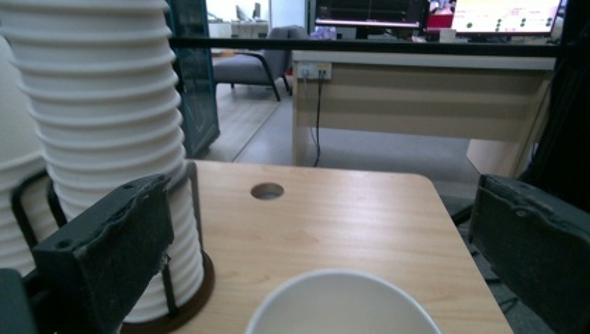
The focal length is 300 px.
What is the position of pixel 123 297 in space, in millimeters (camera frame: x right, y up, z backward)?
(-35, -27, -62)

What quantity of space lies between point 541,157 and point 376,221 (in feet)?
3.682

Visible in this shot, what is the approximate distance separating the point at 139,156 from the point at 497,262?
18.8cm

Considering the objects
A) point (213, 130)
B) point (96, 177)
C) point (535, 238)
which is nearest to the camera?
point (535, 238)

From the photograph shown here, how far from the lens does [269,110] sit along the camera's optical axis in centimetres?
307.2

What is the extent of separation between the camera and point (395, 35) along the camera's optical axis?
1.770m

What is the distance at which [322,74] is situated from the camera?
151.4 centimetres

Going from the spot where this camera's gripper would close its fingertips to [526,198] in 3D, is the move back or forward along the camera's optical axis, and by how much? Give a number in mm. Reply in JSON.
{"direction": "back", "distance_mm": 41}

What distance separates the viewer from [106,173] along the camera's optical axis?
0.599 feet

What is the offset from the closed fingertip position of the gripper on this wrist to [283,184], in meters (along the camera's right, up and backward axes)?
(-0.026, -0.021, -0.356)

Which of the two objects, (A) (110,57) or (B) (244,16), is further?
(B) (244,16)

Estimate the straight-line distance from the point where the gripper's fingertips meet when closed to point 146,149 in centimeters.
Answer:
12.8

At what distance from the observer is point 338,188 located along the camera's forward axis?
1.502 ft

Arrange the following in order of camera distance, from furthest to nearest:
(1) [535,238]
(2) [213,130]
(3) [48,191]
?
(2) [213,130] → (3) [48,191] → (1) [535,238]

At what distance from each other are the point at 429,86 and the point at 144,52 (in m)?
1.550

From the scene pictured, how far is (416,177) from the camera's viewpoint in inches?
19.26

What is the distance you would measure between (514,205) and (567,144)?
1354 millimetres

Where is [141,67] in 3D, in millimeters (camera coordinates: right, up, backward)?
(-86, 56, -169)

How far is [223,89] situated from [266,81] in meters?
0.874

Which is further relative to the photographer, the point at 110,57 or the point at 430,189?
the point at 430,189

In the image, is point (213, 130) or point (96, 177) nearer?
point (96, 177)

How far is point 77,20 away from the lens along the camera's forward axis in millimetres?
146

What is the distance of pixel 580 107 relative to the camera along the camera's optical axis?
101.9cm

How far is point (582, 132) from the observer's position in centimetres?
103.5

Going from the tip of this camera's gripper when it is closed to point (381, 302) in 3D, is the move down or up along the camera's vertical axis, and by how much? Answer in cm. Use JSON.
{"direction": "down", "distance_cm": 6.3}

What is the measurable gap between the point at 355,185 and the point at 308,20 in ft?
14.682

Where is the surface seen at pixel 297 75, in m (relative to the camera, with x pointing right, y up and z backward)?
(0.015, 0.463, -1.544)
